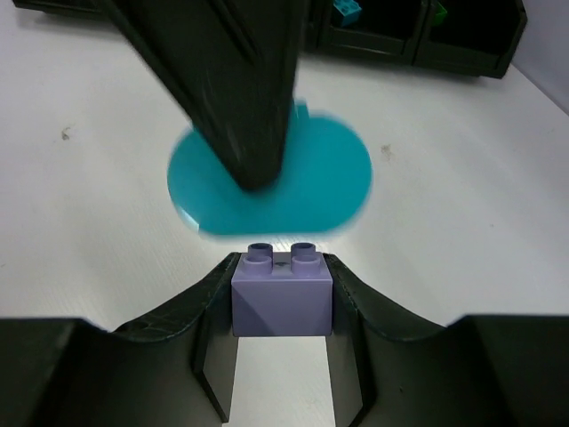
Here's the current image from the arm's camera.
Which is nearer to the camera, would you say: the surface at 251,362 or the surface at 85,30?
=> The surface at 251,362 is in front.
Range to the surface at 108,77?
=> Somewhere near 41.0 cm.
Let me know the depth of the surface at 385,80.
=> The surface at 385,80 sits about 45.0 cm away.
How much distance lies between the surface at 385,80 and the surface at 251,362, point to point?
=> Just about 37.1 cm.
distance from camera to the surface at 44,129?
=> Roughly 37.4 cm.
